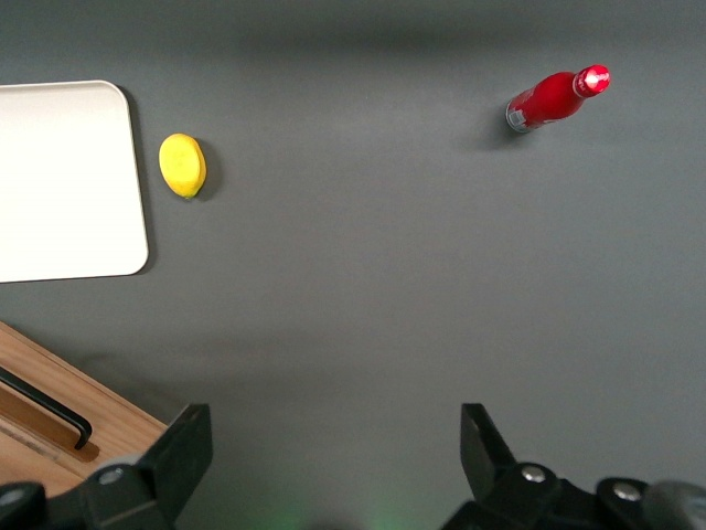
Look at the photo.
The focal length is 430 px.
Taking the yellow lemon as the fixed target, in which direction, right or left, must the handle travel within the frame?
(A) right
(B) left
(A) right
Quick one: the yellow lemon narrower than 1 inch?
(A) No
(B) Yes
(A) No
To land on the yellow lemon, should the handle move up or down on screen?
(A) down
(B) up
(B) up
